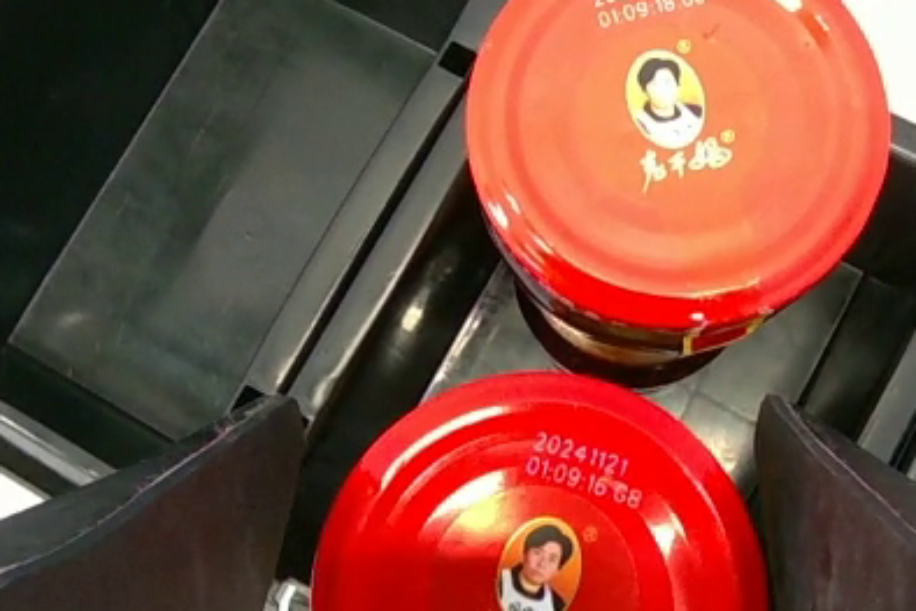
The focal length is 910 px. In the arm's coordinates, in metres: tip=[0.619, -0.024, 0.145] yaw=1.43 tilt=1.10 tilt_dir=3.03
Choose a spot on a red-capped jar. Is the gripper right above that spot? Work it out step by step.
Red-capped jar: pixel (545, 598)
Going straight down, the gripper lands at: (524, 424)
Error right in the image ~ 0.005 m
Error up in the image ~ -0.027 m
Image right, in the arm's axes = (cos(yaw), sin(yaw)) = (cos(1.43), sin(1.43)) = (0.140, 0.990)
Image up, in the arm's axes = (-sin(yaw), cos(yaw)) = (-0.990, 0.140)
Move = error right * image right + error up * image up = 0.005 * (0.140, 0.990) + (-0.027) * (-0.990, 0.140) = (0.027, 0.001) m
Goal = tip + move = (0.619, -0.024) + (0.027, 0.001) = (0.646, -0.023) m
Length of the move = sqrt(0.027**2 + 0.001**2) = 0.027 m
Lined up (within 0.02 m)? 0.027 >= 0.02, so no
